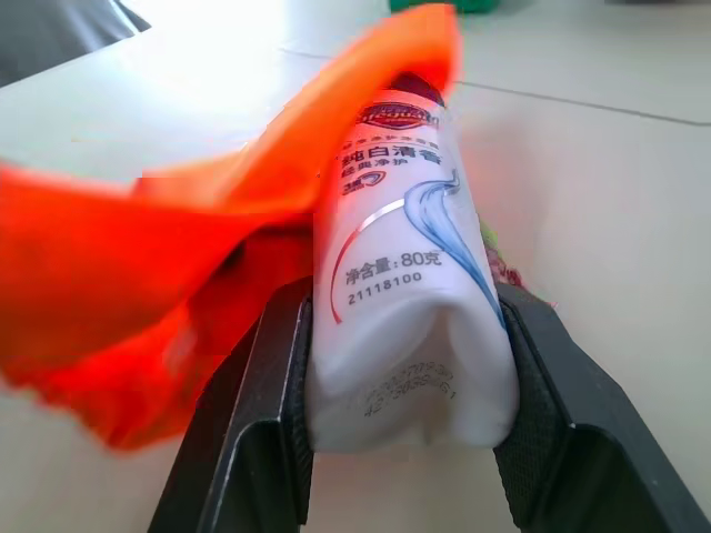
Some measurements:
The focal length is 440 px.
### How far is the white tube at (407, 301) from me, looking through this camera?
About 0.059 metres.

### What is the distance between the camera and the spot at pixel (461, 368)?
About 0.064 metres.

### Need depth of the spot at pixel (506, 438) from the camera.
About 0.069 metres.

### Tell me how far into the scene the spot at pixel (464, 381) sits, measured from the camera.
About 0.065 metres.

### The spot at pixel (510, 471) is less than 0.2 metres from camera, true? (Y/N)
Y.

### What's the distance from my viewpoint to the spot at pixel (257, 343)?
About 0.066 metres.

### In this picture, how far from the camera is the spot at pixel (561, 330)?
About 0.067 metres.

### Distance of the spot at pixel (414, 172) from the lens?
About 0.080 metres.

